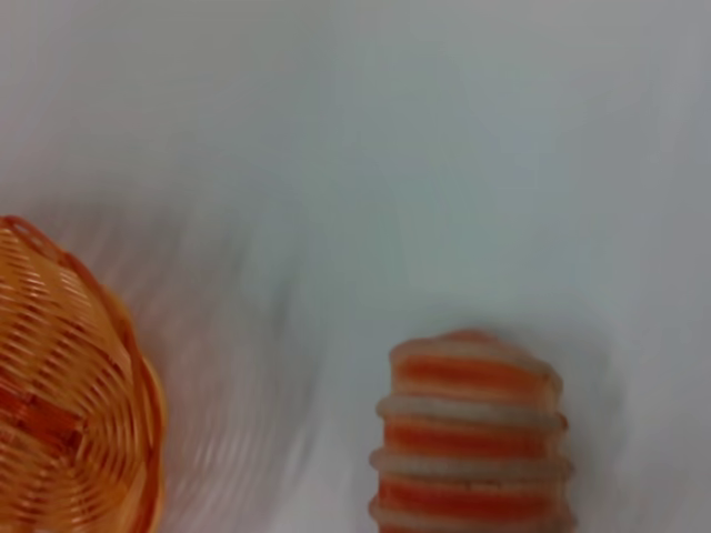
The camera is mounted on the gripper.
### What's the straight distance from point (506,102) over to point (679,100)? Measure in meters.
About 0.060 m.

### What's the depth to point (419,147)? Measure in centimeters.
About 25.8 cm.

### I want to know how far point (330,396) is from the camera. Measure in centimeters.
About 24.4 cm.

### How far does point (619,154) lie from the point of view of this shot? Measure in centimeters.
About 24.1 cm.

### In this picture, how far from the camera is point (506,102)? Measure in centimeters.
About 25.4 cm.

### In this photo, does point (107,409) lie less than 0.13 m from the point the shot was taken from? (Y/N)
N.

